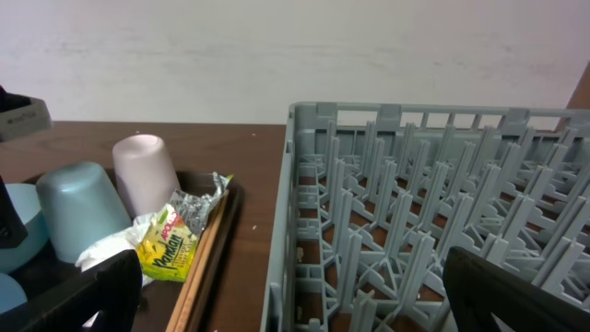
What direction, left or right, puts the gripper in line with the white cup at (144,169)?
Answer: left
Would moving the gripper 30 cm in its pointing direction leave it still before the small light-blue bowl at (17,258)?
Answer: no
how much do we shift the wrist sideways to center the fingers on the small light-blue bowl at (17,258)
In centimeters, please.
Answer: left: 25.2
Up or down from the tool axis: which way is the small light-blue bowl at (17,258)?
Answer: down
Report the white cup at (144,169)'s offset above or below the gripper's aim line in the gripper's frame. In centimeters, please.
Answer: down: 7.0
